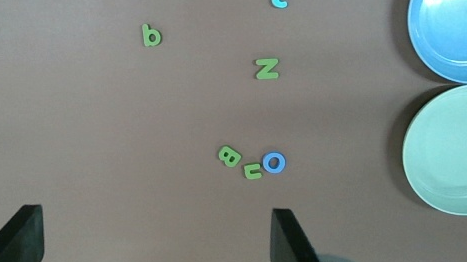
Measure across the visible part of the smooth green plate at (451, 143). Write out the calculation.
Real span ≈ 18.8 cm
Edges: (451, 89), (451, 213)
Span in the image = 213 - 89 = 124 px
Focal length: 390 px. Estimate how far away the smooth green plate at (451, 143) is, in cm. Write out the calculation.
Distance = focal length * real span / span in the image = 390 * 18.8 / 124 = 59.1 cm
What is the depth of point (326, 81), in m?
0.57
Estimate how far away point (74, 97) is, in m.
0.59
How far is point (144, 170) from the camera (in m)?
0.60
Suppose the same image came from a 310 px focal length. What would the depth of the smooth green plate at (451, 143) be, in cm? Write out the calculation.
Distance = focal length * real span / span in the image = 310 * 18.8 / 124 = 47.0 cm
